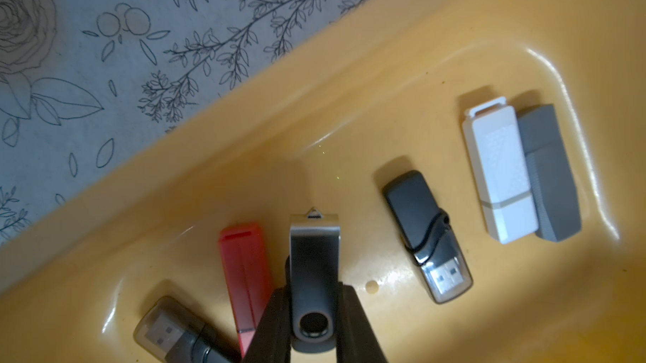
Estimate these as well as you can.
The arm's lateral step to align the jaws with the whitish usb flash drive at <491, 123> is 0.071 m to the right.
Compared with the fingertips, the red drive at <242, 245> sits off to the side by 0.025 m to the left.
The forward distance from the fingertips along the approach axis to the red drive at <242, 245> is 0.006 m.
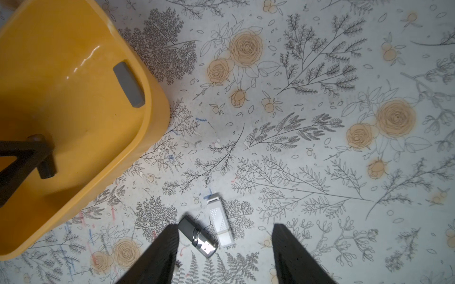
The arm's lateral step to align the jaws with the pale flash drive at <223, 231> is 0.003 m to the left.
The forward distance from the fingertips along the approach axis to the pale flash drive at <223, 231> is 0.062 m.
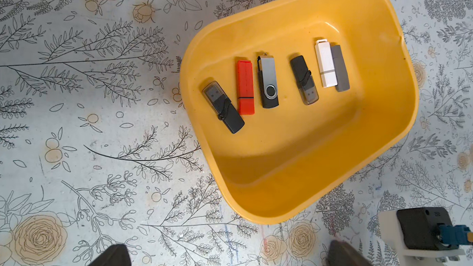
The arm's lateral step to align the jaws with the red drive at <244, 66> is 0.023 m to the right.
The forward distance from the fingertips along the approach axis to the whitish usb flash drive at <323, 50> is 0.227 m.
